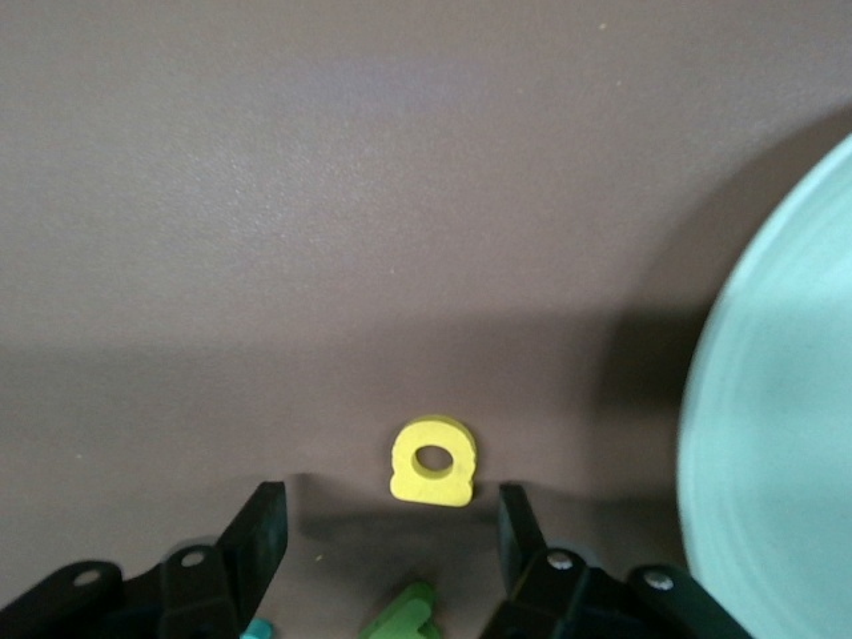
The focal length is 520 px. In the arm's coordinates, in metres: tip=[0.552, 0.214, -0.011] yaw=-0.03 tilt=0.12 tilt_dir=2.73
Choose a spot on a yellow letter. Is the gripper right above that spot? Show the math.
Yellow letter: at (431, 465)
Spot straight below the gripper: (395, 509)
Gap right in the picture ≈ 0.013 m
Gap up in the picture ≈ 0.016 m
Picture right, in the arm's axes = (cos(yaw), sin(yaw)) = (cos(-0.03), sin(-0.03)) = (1.000, -0.030)
Picture up, in the arm's axes = (-sin(yaw), cos(yaw)) = (0.030, 1.000)
Move = gap right * picture right + gap up * picture up = 0.013 * (1.000, -0.030) + 0.016 * (0.030, 1.000) = (0.013, 0.016) m
New position = tip + move = (0.552, 0.214) + (0.013, 0.016) = (0.565, 0.230) m
Distance to move = sqrt(0.013^2 + 0.016^2) = 0.021 m
Lined up (within 0.02 m)? 0.021 >= 0.02, so no
